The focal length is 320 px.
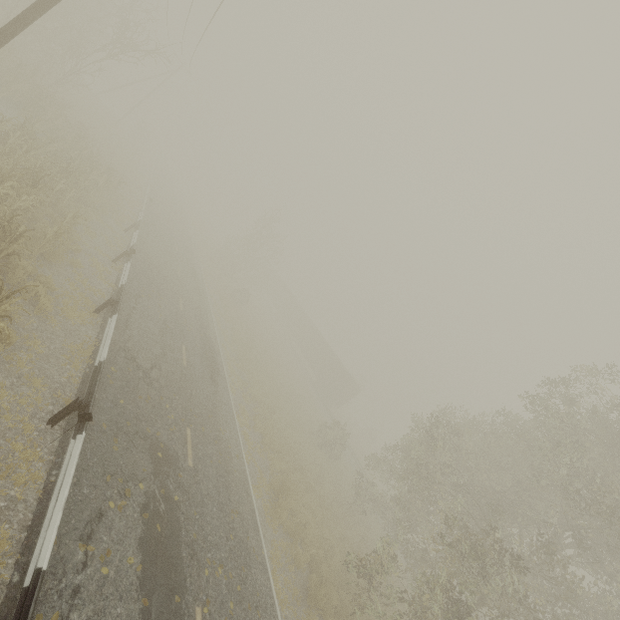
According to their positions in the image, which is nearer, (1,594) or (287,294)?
(1,594)

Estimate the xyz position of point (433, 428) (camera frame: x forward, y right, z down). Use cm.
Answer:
(1693, 645, 622)

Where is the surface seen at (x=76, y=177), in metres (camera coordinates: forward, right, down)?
(14.42, -10.73, -6.05)

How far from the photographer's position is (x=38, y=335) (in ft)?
27.2

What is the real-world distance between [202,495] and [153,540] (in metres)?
2.47

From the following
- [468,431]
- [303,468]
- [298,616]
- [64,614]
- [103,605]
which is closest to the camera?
[64,614]

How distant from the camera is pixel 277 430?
20.2 metres

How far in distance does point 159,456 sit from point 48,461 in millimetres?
2956

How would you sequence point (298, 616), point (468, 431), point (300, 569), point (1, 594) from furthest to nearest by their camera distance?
1. point (468, 431)
2. point (300, 569)
3. point (298, 616)
4. point (1, 594)

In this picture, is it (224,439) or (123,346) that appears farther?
(224,439)

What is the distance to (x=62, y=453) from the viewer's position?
6.71 m

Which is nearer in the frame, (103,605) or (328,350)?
(103,605)

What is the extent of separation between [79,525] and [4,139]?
1527cm

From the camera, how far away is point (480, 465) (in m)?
18.0

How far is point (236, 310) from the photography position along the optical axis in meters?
32.2

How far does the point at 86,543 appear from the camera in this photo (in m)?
5.91

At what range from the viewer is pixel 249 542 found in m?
10.2

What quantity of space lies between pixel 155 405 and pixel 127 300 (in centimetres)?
537

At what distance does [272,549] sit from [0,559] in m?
8.68

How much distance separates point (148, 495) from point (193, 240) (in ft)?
109

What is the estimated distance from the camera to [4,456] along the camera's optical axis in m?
5.84

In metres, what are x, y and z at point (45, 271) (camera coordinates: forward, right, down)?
(10.20, -8.58, -1.24)

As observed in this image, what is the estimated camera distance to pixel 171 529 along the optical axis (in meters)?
7.73
